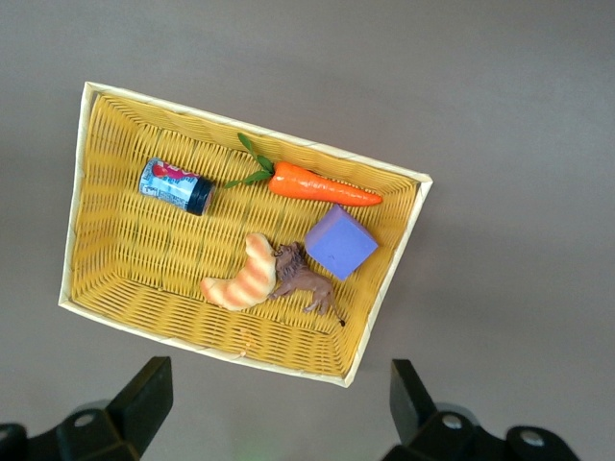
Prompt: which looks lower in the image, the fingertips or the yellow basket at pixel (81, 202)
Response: the fingertips

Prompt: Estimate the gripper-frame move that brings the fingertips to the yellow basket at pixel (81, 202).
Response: left by 9.9 inches; up by 2.5 inches; forward by 10.9 inches

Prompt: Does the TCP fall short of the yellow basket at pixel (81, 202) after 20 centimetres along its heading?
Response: yes

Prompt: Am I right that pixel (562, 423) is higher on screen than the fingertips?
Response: no

